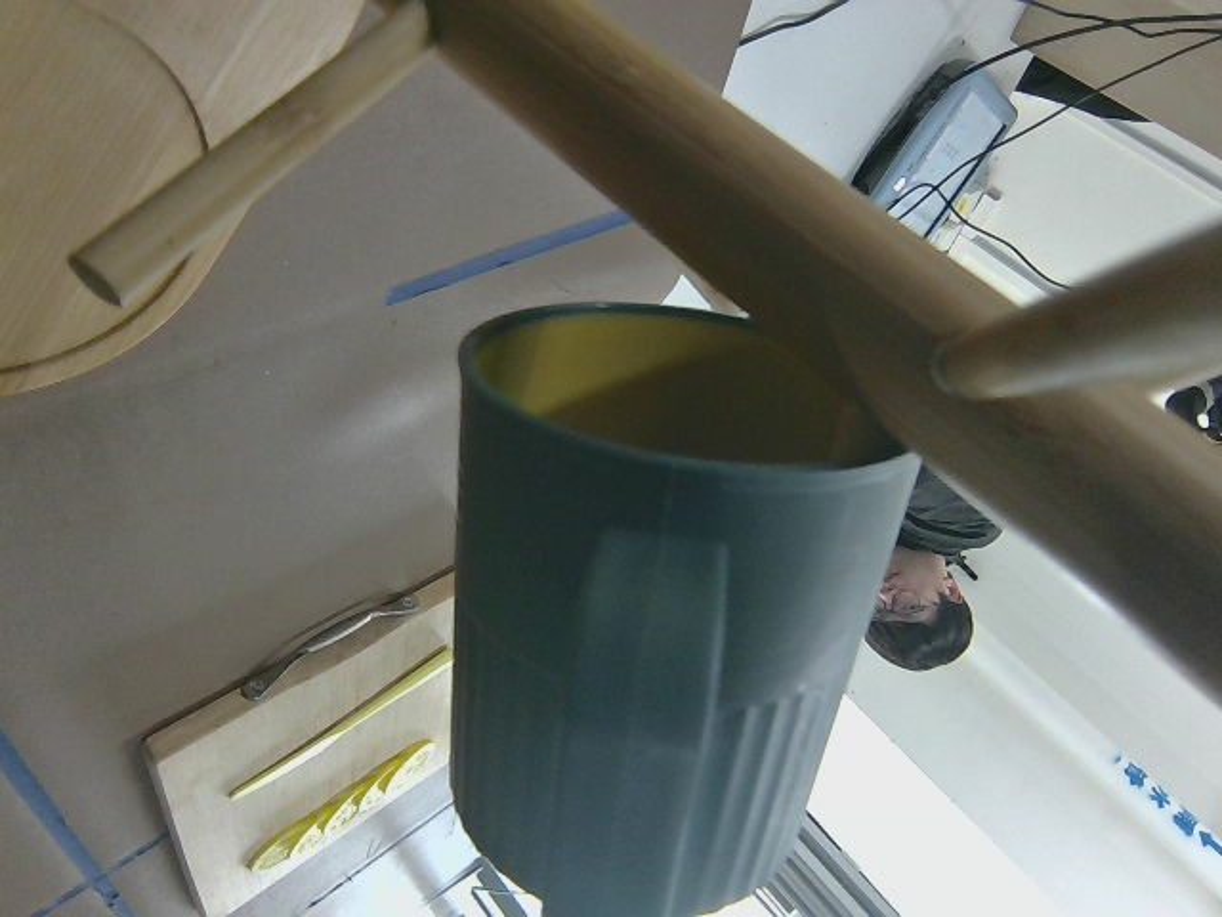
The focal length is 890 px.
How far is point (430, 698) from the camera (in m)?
0.705
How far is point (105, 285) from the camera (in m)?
0.130
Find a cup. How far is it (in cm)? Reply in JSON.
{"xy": [673, 553], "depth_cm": 12.3}
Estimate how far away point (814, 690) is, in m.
0.143
